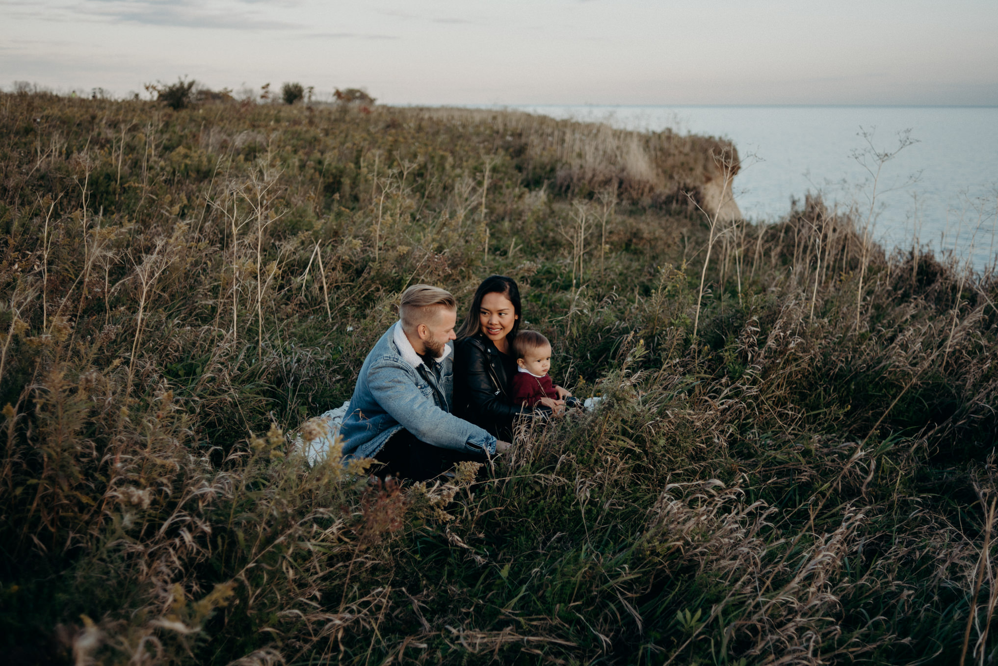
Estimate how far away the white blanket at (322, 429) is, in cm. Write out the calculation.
Edge pixels: (345, 401), (310, 465)
Actual size ≈ 38.2 cm
Size in the image = √((345 − 310)² + (465 − 401)²) = 73 px
Focal length ≈ 590 px
Depth = focal length × actual size / size in the image = 590 × 38.2 / 73 = 308.7 cm
